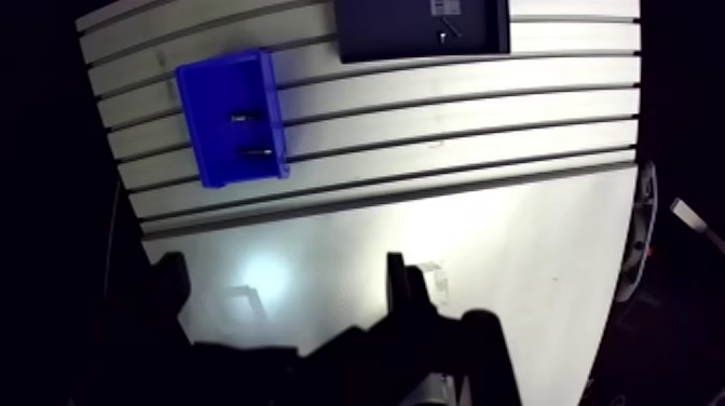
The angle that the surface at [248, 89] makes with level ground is 2°.
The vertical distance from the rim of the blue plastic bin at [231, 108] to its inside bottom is 73 millimeters.
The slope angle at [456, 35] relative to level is 2°.
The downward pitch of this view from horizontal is 66°.
